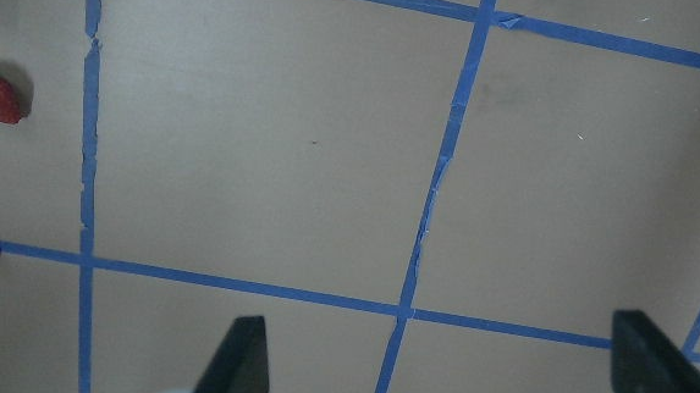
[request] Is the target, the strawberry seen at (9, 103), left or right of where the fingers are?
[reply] Left, as far as I can tell.
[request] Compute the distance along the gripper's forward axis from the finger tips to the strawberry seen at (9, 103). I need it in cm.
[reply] 20.3 centimeters more.
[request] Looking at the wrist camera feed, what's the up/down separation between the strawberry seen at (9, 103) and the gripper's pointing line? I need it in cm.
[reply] 4.9 centimeters up in the wrist view.
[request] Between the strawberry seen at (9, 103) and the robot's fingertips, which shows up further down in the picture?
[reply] In the picture, the robot's fingertips appear further down.
